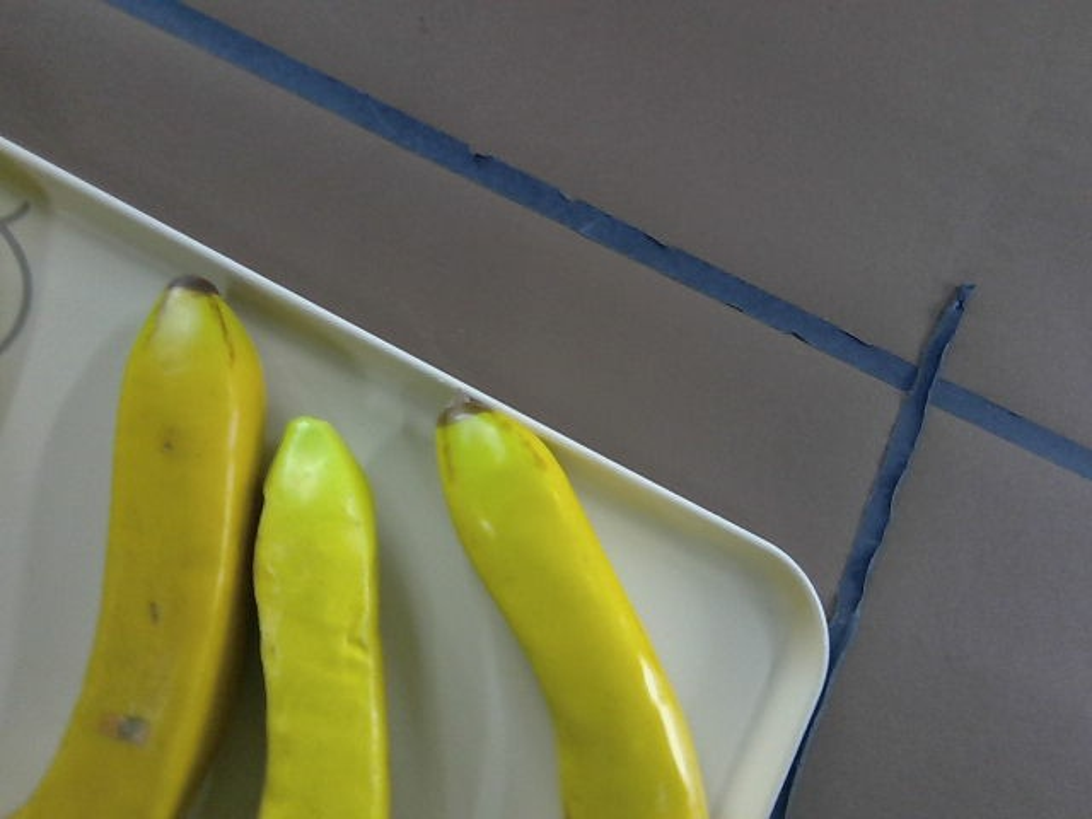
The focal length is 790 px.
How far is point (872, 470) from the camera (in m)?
0.261
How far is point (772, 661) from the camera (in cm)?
24.6
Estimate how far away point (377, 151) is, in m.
0.238
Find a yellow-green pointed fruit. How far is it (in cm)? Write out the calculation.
Pixel: (627, 760)
Edges: (515, 634), (624, 593)
Span in the image = √((624 − 515)² + (634 − 593)²) = 116 px
True span ≈ 3.0 cm
Depth = focal length × true span ÷ span in the image = 790 × 3.0 ÷ 116 = 20.4 cm
